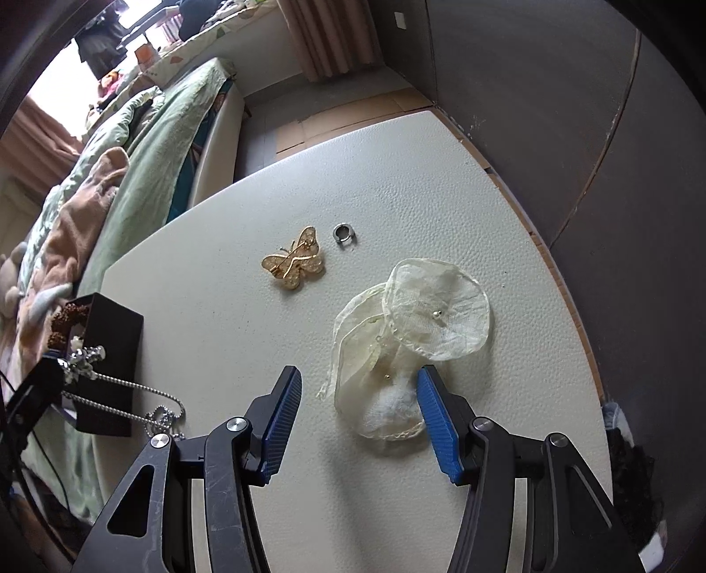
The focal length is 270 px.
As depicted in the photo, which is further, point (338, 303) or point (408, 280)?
point (338, 303)

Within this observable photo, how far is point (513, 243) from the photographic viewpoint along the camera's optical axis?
0.440 feet

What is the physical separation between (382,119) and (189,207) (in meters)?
0.78

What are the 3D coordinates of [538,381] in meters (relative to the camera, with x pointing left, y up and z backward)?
(-0.088, -0.038, -0.107)

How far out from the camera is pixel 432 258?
0.478 ft

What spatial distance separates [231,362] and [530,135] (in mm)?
697

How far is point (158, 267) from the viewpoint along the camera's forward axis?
0.21 meters

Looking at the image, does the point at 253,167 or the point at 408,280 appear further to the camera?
the point at 253,167

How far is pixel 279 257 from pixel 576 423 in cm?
19.5

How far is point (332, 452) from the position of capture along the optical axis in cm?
12.4

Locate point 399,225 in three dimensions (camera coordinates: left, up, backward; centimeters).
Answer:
(-2.5, 4.7, -15.9)

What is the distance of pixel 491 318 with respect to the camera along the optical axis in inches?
4.94

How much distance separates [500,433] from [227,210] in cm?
24.3

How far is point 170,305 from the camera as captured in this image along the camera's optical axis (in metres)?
0.19

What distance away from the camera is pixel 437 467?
108 mm

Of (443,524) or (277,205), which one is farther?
(277,205)

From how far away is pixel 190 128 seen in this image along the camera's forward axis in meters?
0.55
